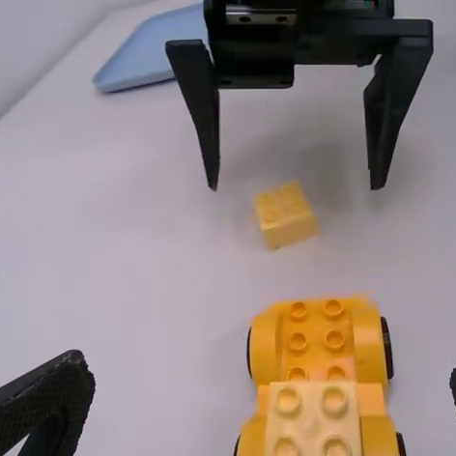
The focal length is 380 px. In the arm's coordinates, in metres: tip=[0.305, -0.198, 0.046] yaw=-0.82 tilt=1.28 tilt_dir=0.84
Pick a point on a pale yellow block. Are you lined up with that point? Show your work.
Pale yellow block: pixel (313, 424)
Spot straight below the gripper: (308, 434)
Offset right in the image ≈ 0.002 m
Offset up in the image ≈ 0.004 m
Image right, in the arm's axes = (cos(yaw), sin(yaw)) = (cos(-0.82), sin(-0.82)) = (0.682, -0.731)
Image up, in the arm's axes = (-sin(yaw), cos(yaw)) = (0.731, 0.682)
Move = offset right × image right + offset up × image up = 0.002 × (0.682, -0.731) + 0.004 × (0.731, 0.682) = (0.004, 0.001) m
Goal = tip + move = (0.305, -0.198) + (0.004, 0.001) = (0.309, -0.197) m
Distance to move = √(0.004² + 0.001²) = 0.004 m
Lined up (within 0.02 m)? 0.004 < 0.02, so yes
